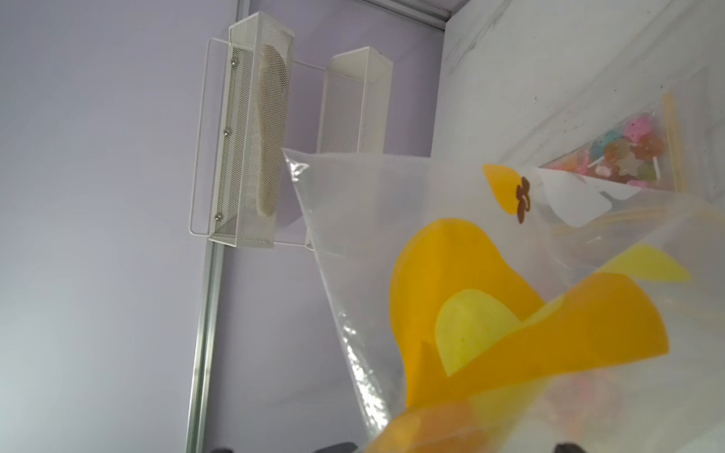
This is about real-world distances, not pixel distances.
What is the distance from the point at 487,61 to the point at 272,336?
0.60 metres

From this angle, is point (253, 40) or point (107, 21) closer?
point (253, 40)

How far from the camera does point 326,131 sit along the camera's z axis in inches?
28.44

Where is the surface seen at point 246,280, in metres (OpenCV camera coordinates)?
(-0.215, 0.096, 0.726)

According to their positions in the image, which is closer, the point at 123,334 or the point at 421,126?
the point at 123,334

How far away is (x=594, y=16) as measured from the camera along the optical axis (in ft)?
1.41

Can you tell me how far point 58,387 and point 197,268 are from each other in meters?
0.27

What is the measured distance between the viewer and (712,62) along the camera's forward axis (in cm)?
30.5

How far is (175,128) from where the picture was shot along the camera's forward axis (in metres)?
0.68

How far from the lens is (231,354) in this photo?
0.72 m

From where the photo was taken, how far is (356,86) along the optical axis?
0.67 metres

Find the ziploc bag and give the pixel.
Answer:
(469, 300)

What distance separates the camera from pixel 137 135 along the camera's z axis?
663 mm

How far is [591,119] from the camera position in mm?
415

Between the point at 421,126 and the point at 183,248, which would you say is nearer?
the point at 183,248

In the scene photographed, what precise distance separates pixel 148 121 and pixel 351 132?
33.7cm

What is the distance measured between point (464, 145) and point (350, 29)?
0.32 metres

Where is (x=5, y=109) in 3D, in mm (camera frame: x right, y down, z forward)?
(-532, -161, 615)
